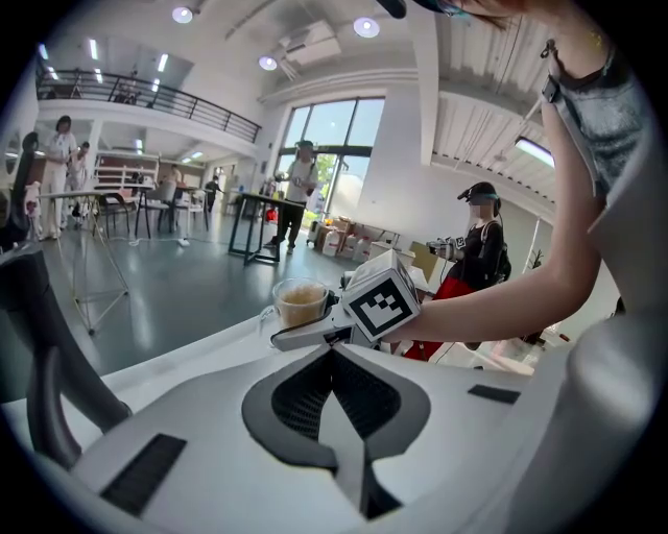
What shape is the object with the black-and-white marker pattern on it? It is shaped like a cube.
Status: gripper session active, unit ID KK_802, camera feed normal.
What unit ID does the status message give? KK_802
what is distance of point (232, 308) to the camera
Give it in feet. about 3.1 feet
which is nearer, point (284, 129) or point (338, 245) point (338, 245)
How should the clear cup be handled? Hold it gently and keep it upright so it isn't crushed and nothing spills out.
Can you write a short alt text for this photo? Fisheye view from a gripper in a bright, high-ceilinged hall with several people, tables and large windows.
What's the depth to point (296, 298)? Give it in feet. about 0.8 feet
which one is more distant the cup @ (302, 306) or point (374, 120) point (374, 120)
